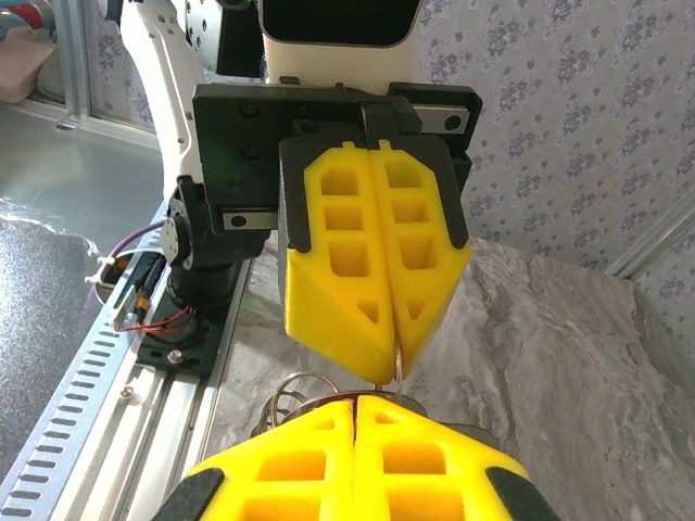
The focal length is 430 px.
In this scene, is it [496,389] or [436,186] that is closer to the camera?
[436,186]

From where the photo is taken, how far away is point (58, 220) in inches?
18.73

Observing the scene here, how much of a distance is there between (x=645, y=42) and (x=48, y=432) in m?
0.82

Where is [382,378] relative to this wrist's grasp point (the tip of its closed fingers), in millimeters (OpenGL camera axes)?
(8, 5, -15)

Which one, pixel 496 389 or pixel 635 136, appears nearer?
pixel 496 389

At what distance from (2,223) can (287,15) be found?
480 mm

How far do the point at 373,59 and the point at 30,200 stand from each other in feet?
1.66

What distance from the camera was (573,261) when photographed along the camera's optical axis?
2.832 ft

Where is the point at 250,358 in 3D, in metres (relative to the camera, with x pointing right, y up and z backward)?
(-0.101, -0.100, -0.434)

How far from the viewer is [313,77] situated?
151 millimetres

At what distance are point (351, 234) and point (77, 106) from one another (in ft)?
2.25

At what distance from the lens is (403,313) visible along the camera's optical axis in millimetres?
107

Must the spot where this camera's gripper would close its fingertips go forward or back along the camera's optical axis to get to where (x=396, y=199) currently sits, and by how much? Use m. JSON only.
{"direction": "forward", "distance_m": 0.028}

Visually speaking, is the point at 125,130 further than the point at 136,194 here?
Yes

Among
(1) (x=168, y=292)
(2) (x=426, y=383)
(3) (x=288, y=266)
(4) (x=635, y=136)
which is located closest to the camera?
(3) (x=288, y=266)

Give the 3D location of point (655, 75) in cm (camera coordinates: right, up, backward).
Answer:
(44.8, 27.2, -61.4)

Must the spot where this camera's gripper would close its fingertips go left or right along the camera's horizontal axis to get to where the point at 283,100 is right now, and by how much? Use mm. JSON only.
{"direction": "left", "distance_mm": 22}

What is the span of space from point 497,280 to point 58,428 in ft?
1.92

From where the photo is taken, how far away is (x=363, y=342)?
0.346 feet

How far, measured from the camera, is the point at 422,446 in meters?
0.07

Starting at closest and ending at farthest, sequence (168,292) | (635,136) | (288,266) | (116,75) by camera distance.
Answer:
(288,266) → (168,292) → (116,75) → (635,136)

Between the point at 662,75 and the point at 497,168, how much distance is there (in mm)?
258

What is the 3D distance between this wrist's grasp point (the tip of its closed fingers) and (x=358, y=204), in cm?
5.6

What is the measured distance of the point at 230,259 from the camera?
0.39 metres

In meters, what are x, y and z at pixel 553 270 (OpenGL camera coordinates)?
(0.363, -0.017, -0.749)

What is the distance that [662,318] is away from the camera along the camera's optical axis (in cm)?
77.4

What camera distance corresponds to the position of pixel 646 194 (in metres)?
0.75
